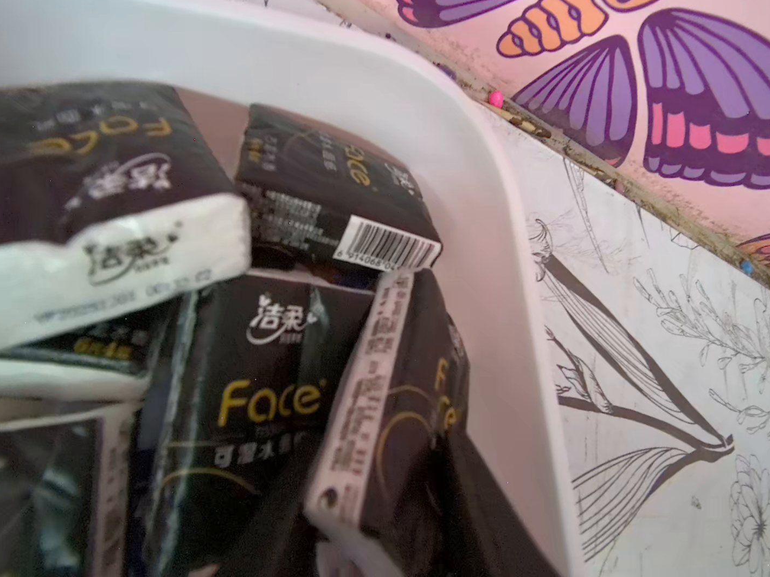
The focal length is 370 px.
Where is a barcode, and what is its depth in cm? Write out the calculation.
Pixel: (377, 246)
Edge pixels: (382, 269), (395, 228)
Apparent size = √((395 - 382)² + (269 - 228)²) = 43 px
Actual size ≈ 1.3 cm
Distance = focal length · actual size / apparent size = 370 · 1.3 / 43 = 11.2 cm
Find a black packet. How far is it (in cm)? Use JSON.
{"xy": [91, 216], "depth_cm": 6.7}
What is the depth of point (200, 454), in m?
0.077
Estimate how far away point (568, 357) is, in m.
0.196
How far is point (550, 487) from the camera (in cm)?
9.9
